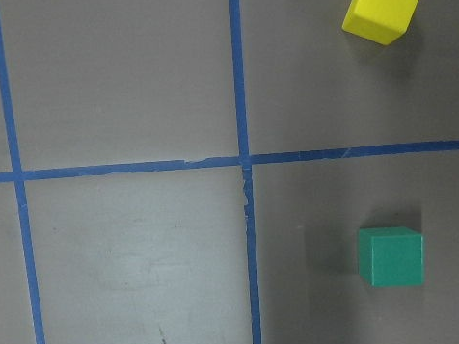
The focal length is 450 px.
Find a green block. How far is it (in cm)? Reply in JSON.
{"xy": [390, 255], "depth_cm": 42.6}
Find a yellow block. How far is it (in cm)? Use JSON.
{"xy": [379, 17], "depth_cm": 39.0}
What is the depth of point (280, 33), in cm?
43.9
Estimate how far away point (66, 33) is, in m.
0.444
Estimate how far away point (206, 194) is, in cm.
46.7
